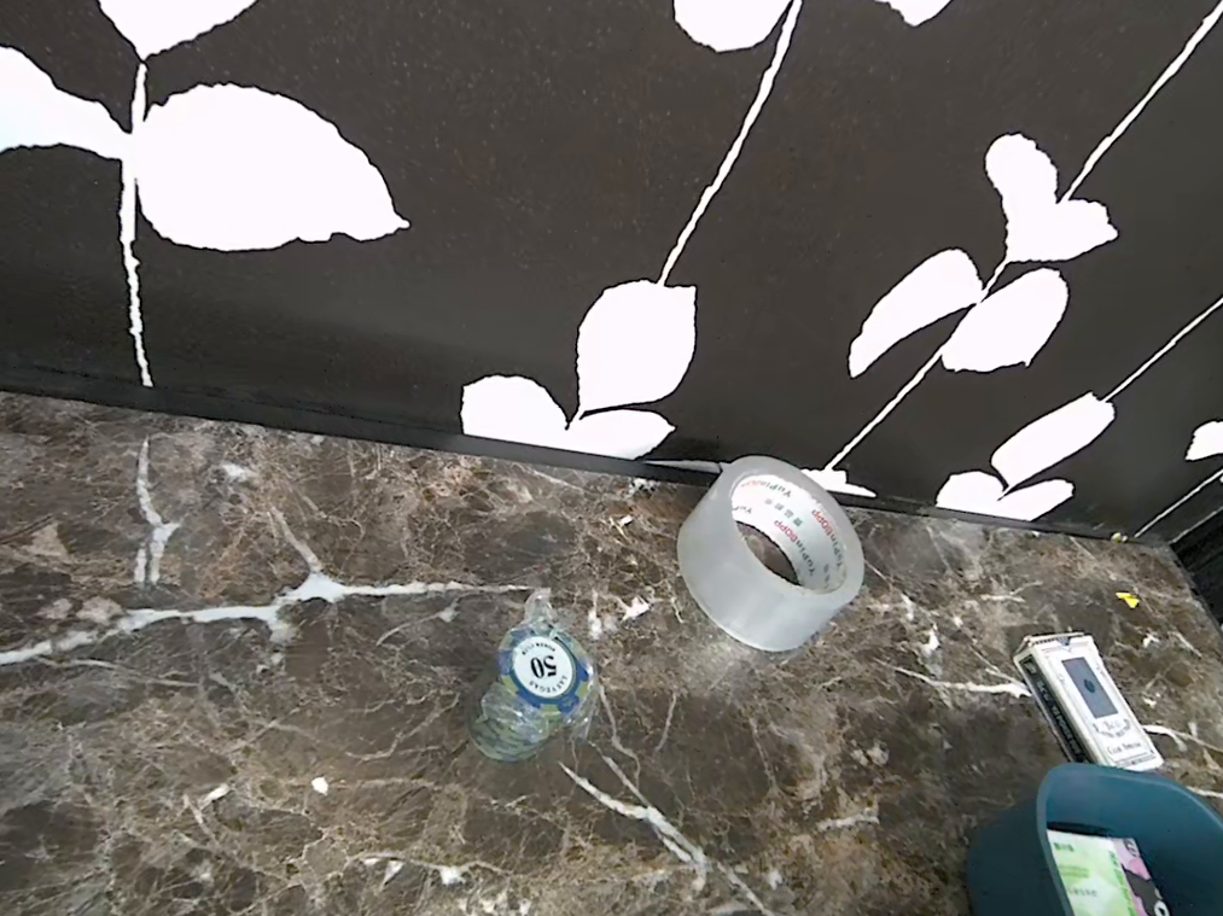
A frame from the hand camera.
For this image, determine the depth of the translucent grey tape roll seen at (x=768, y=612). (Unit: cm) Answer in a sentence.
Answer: Along the camera's viewing axis, the translucent grey tape roll seen at (x=768, y=612) is 44.3 cm out.
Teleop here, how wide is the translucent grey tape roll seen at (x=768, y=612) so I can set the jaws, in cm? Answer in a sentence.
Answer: A grasp on the translucent grey tape roll seen at (x=768, y=612) requires a jaw opening of about 9.3 cm.
